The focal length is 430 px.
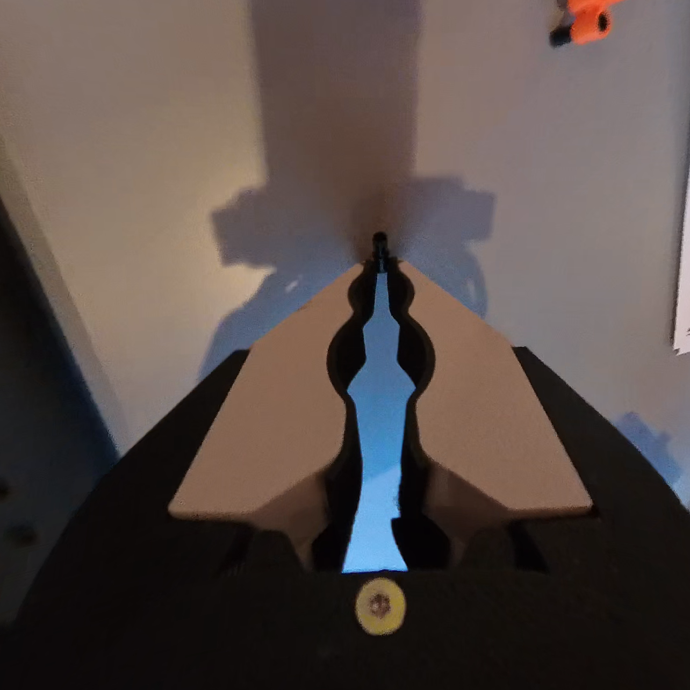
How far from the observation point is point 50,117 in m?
0.13

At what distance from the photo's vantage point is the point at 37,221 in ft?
0.46

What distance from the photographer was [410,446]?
7.6 centimetres

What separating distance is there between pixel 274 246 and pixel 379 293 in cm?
4.0

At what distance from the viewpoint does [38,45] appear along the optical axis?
4.65 inches

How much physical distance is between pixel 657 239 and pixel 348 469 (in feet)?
0.52

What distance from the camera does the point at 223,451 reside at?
0.08 metres

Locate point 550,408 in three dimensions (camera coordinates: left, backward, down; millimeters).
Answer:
(-39, -79, 12)

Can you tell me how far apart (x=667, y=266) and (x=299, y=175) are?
14.8 centimetres

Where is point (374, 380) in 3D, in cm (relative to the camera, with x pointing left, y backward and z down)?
(-1.4, -17.5, 1.3)

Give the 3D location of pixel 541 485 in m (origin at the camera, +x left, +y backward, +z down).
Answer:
(-0.031, -0.067, 0.022)

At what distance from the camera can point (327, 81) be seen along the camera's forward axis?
0.410ft

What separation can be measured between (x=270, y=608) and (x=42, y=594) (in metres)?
0.03

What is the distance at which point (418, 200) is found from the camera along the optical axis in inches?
5.61

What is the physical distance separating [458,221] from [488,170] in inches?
0.78

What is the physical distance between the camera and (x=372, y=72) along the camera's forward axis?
124mm

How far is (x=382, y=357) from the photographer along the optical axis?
0.559 ft
